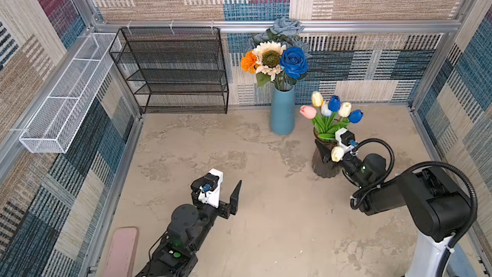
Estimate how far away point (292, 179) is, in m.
1.02
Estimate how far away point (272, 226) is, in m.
0.91
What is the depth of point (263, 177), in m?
1.02
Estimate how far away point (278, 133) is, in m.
1.15
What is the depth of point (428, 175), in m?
0.61
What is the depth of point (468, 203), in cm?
53.4
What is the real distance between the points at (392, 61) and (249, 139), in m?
0.64
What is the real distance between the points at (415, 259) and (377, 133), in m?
0.61
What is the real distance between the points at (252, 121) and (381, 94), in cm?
57.5
